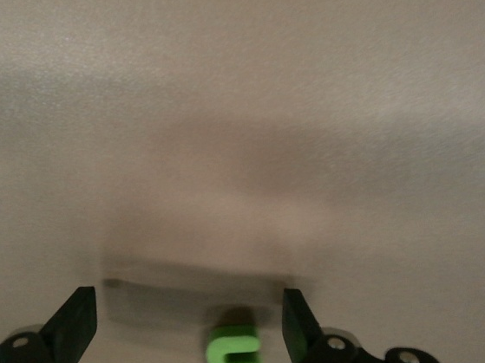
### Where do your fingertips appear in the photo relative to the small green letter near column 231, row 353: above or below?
The fingertips appear above the small green letter near column 231, row 353 in the photo.

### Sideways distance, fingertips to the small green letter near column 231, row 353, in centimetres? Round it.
My estimate is 2 centimetres right.

